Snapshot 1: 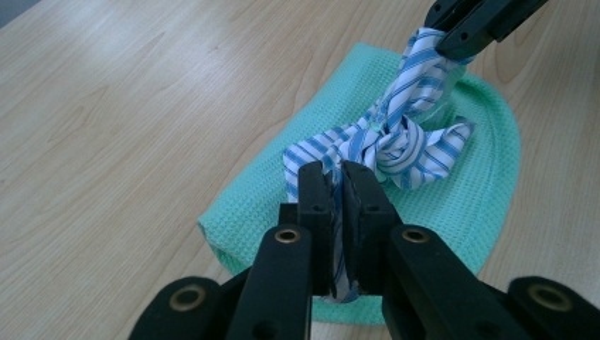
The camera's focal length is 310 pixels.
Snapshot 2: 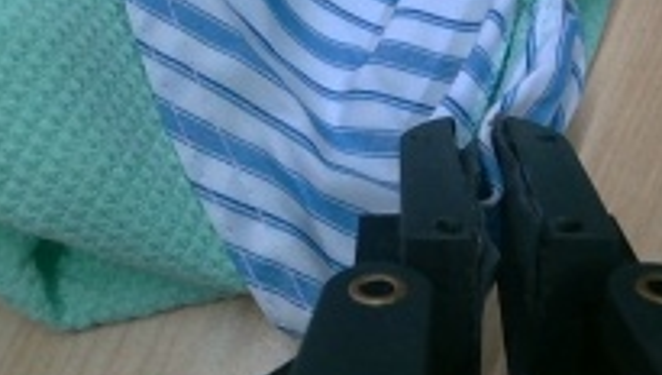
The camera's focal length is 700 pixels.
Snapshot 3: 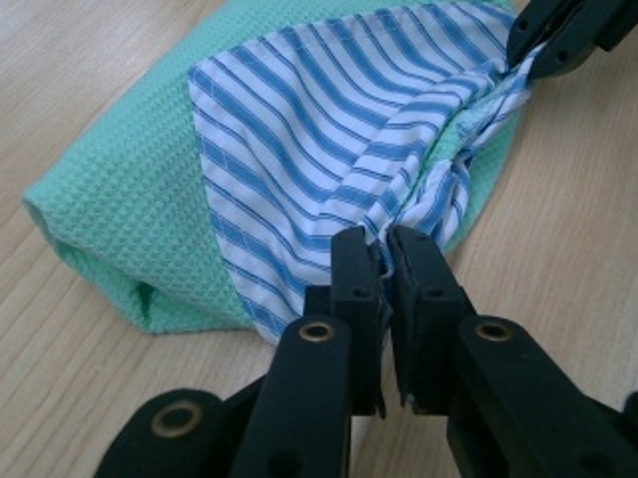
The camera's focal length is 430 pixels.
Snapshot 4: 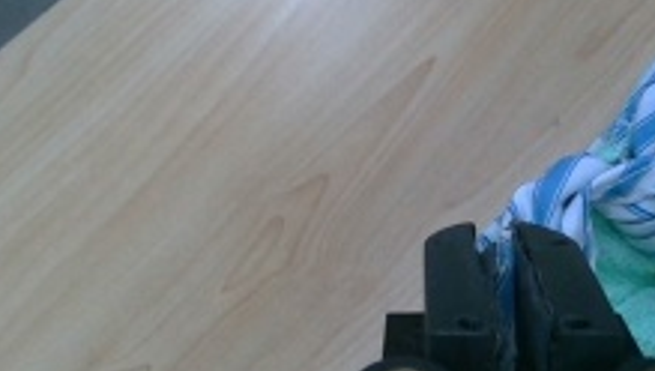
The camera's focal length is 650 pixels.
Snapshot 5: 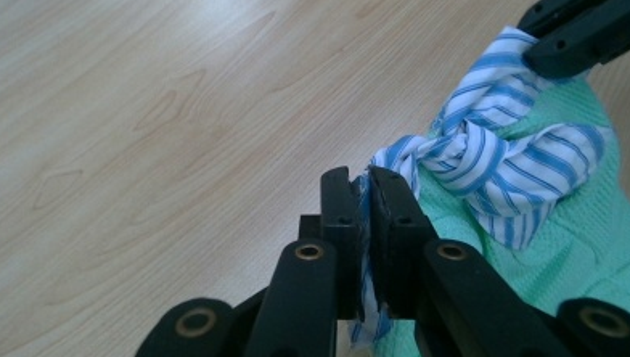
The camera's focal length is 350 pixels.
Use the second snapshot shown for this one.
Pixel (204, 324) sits 123 mm from the camera.
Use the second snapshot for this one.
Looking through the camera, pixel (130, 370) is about 121 mm away.
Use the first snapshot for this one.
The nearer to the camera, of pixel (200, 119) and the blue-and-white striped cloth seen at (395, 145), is the blue-and-white striped cloth seen at (395, 145).
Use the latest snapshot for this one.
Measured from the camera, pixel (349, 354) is 165 mm away.
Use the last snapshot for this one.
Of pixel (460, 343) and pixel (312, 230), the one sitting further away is pixel (312, 230).
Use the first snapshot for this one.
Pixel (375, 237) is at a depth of 73 mm.
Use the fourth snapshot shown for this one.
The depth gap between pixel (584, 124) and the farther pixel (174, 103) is 57 mm.
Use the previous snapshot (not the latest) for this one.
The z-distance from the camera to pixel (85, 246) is 281 mm.
